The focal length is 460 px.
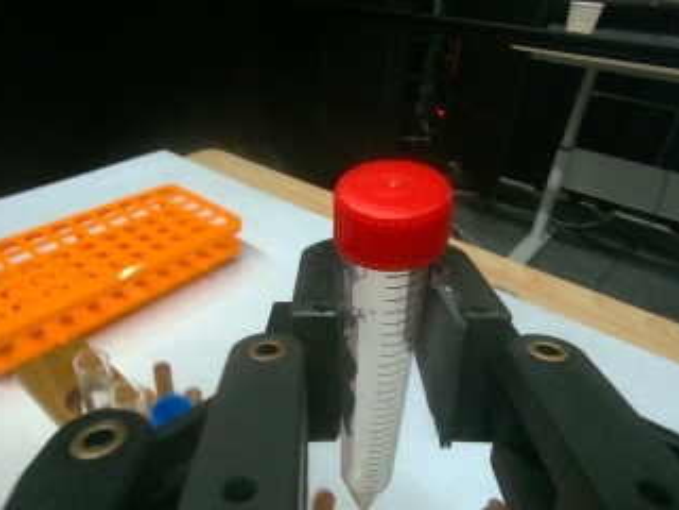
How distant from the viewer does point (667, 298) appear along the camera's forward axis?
152.6 cm

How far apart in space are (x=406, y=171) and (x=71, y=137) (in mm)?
1325

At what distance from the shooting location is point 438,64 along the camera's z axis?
2.053 metres

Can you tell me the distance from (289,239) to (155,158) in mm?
308

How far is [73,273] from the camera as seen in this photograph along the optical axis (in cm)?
37.1

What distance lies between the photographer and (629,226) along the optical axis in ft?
6.357

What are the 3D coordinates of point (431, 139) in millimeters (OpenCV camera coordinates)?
(405, -508, 2029)

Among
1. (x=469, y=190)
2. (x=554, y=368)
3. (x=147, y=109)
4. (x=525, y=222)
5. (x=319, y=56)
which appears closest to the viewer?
(x=554, y=368)

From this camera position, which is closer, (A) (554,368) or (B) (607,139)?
(A) (554,368)

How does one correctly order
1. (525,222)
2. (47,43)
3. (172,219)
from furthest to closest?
1. (525,222)
2. (47,43)
3. (172,219)

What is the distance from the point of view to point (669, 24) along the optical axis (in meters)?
1.268

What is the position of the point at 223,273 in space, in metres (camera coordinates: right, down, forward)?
(-0.116, 0.018, 0.460)

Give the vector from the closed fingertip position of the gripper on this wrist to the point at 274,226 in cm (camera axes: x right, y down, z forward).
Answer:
(-8.4, -4.2, 43.3)

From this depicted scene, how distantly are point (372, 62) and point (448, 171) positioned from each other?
0.924 meters

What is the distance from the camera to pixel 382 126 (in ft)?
5.341

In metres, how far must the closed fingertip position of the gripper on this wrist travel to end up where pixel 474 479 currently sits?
0.238

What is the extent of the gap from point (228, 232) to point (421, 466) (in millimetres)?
267

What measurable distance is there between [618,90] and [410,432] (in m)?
1.734

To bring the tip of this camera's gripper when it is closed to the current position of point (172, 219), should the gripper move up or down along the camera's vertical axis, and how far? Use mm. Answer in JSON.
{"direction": "up", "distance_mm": 43}

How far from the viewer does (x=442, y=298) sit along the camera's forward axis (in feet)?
0.251

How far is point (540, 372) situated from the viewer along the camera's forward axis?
64mm

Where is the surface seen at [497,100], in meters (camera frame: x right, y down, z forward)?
(0.583, -0.568, 1.703)

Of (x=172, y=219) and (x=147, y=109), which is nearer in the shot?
(x=172, y=219)

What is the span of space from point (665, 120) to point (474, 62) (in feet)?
2.417

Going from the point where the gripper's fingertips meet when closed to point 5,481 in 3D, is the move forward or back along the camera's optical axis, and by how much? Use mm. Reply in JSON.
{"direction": "forward", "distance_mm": 158}

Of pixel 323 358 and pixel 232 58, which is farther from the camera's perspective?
pixel 232 58

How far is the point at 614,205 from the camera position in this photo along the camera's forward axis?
1960mm
